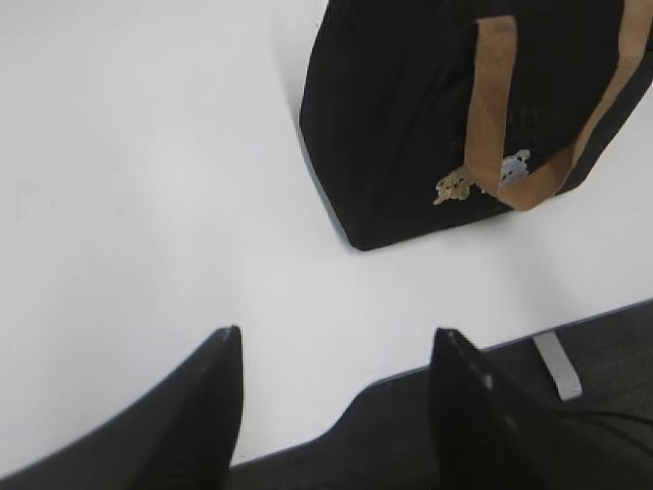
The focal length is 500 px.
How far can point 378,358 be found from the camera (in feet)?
0.975

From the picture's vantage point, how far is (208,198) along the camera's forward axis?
33.6 cm

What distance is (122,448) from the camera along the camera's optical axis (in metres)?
0.070

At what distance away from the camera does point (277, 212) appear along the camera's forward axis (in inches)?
13.28

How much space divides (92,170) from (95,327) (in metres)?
0.110

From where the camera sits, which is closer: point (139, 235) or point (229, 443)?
point (229, 443)

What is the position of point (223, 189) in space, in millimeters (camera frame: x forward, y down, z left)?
(341, -28, 72)

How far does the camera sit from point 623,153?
0.405 m

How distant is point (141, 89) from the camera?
1.235ft

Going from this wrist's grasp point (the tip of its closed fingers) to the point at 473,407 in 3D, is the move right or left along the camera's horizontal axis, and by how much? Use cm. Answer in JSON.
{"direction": "right", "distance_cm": 2.3}

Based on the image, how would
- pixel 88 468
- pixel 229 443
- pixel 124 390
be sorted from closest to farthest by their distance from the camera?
pixel 88 468 < pixel 229 443 < pixel 124 390

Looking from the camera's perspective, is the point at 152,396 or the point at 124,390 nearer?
the point at 152,396

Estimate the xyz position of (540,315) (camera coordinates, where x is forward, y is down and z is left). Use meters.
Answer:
(0.324, 0.055, -0.135)

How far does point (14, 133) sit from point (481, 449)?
1.202ft

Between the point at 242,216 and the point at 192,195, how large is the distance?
1.45 inches

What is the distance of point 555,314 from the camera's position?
1.070 feet

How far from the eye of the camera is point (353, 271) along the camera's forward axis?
32.3 centimetres

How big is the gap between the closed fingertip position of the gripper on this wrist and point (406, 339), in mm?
193

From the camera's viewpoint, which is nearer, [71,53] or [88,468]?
[88,468]

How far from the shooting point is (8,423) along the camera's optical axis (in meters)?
0.255

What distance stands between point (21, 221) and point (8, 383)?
0.100 metres

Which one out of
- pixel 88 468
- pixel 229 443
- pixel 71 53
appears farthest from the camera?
pixel 71 53

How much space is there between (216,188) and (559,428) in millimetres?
292

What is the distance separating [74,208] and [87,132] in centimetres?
6.3

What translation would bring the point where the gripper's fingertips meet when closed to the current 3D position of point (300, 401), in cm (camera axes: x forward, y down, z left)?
(16.1, 6.3, 1.8)

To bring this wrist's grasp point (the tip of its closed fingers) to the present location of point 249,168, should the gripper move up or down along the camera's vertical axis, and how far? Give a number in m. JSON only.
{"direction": "up", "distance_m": 0.076}

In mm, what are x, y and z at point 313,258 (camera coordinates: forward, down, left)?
(324, 18, 10)
